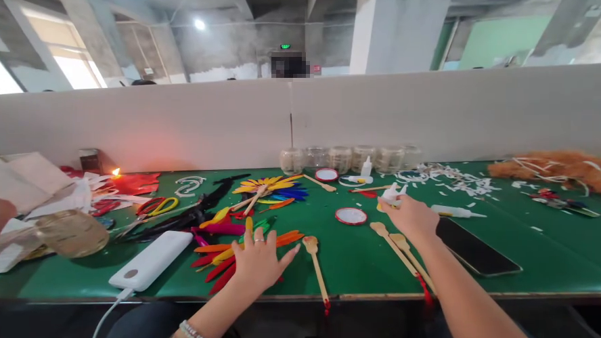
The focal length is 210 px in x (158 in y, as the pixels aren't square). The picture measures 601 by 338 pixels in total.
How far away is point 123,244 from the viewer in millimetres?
433

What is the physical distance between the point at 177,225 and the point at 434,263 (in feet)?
1.694

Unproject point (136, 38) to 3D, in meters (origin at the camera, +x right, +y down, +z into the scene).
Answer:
(-3.931, -4.116, 5.062)

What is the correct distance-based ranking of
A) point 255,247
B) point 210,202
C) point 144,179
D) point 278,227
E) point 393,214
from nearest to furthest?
point 255,247 < point 393,214 < point 278,227 < point 210,202 < point 144,179

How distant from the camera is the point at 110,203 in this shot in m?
0.601

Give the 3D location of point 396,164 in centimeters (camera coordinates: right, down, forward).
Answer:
(33.4, -1.6, 77.9)

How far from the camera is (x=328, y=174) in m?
0.712

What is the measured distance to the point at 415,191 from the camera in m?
0.664

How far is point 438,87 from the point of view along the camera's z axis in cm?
122.5

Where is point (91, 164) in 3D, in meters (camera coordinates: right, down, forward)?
(-0.798, -0.023, 0.754)

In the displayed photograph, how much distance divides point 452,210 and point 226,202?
1.905 feet

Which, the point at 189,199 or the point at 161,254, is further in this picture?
the point at 189,199

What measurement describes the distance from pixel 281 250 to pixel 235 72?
7.637 meters

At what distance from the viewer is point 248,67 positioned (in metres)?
6.823

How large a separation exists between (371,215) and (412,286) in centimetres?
21.0

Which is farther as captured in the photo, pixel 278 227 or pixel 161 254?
pixel 278 227

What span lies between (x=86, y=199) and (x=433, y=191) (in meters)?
1.070

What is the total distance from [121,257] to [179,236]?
126 millimetres

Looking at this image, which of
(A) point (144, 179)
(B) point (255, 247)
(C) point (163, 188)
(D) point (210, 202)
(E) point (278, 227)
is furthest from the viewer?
(A) point (144, 179)

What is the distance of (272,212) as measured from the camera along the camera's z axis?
0.544m

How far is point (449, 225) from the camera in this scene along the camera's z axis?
509 millimetres

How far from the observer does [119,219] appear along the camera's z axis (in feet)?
1.718

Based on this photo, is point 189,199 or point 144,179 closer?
point 189,199
